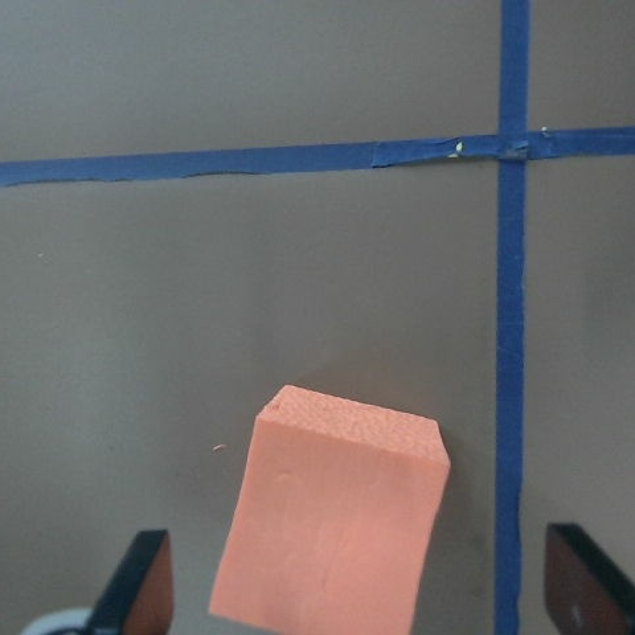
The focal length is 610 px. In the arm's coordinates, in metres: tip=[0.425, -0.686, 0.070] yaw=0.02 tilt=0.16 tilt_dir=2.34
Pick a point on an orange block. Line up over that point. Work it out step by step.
Orange block: at (345, 479)
Going straight down, the gripper lands at: (356, 522)
Offset right in the picture ≈ -0.003 m
Offset up in the picture ≈ 0.012 m
Picture right, in the arm's axes = (cos(yaw), sin(yaw)) = (cos(0.02), sin(0.02)) = (1.000, 0.020)
Picture up, in the arm's axes = (-sin(yaw), cos(yaw)) = (-0.020, 1.000)
Move = offset right × picture right + offset up × picture up = -0.003 × (1.000, 0.020) + 0.012 × (-0.020, 1.000) = (-0.003, 0.012) m
Target = tip + move = (0.425, -0.686) + (-0.003, 0.012) = (0.422, -0.674) m
Length of the move = √((-0.003)² + 0.012²) = 0.012 m
Lined up before moving (within 0.02 m)? 0.012 < 0.02, so yes
